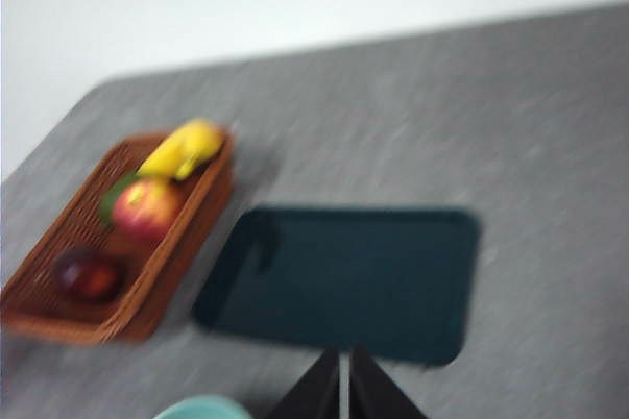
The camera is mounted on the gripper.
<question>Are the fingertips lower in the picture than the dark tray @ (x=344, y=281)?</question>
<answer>Yes.</answer>
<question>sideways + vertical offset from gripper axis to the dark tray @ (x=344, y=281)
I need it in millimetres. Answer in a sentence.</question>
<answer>In gripper coordinates, pointing the fingers straight at the dark tray @ (x=344, y=281) calls for a shift of 2 mm to the right and 116 mm down.</answer>
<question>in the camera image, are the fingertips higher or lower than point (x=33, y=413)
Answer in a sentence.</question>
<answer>The fingertips are higher in the camera image.</answer>
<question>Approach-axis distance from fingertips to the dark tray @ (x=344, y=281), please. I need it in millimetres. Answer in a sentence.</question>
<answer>The axial distance from the jaws to the dark tray @ (x=344, y=281) is 295 mm.</answer>
